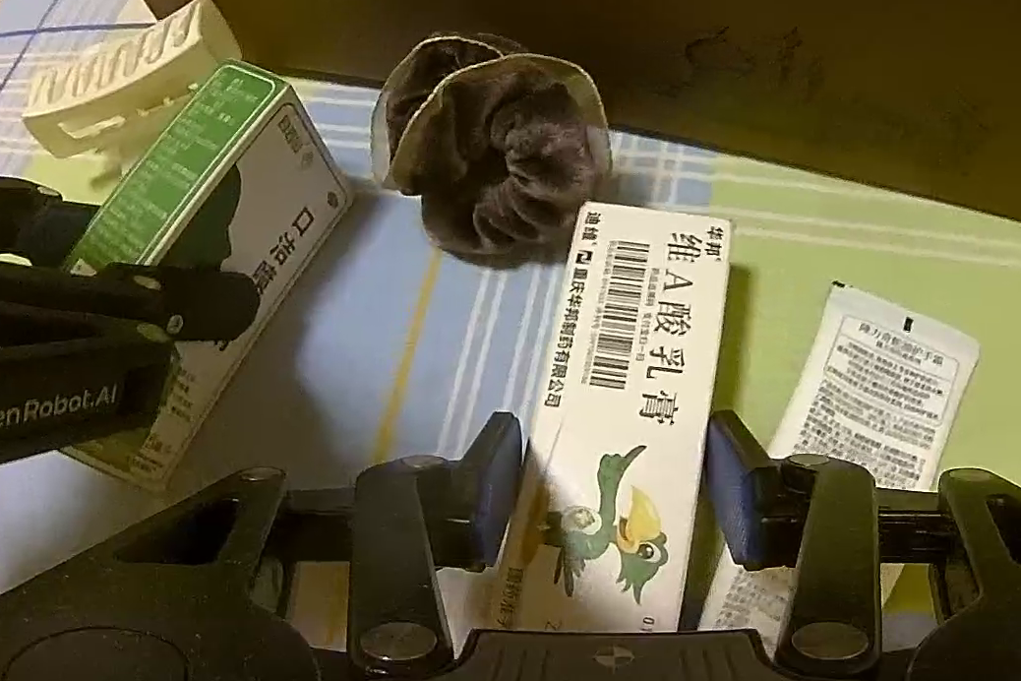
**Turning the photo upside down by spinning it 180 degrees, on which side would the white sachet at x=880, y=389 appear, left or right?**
left

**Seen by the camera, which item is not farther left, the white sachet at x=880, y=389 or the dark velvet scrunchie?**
the white sachet

